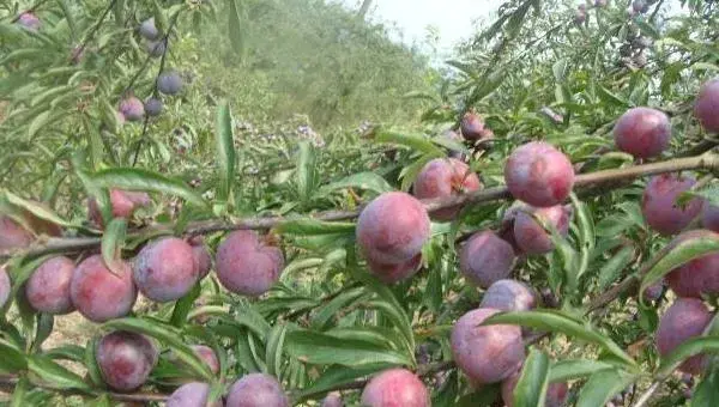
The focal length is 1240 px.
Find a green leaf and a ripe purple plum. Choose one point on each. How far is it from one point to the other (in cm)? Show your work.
Green leaf: pixel (561, 327), depth ~ 70.6 cm
Ripe purple plum: pixel (485, 347), depth ~ 74.5 cm
Offset across the image ~ 4.2 cm
Depth offset = 74.5 - 70.6 = 3.9 cm
Total distance = sqrt(offset across the image**2 + depth offset**2) = sqrt(4.2**2 + 3.9**2) = 5.7 cm
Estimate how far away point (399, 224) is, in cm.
77.1
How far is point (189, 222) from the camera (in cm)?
84.9
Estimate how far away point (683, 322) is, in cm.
73.7
